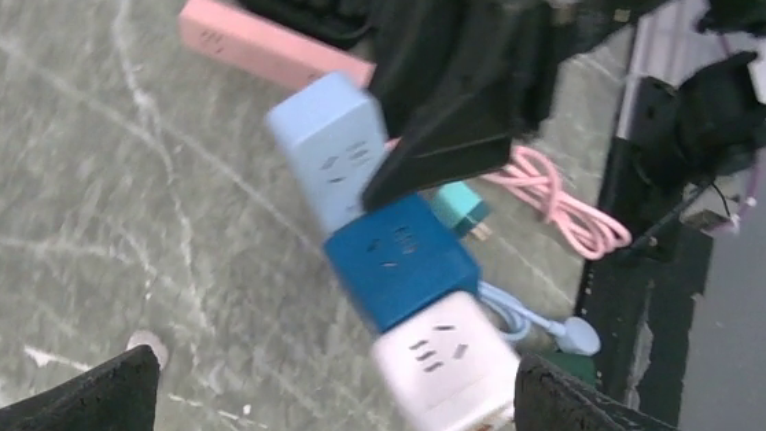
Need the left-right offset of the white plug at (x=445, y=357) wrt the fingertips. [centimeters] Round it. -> right 4
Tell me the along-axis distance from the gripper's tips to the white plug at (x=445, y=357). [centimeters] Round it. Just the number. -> 7
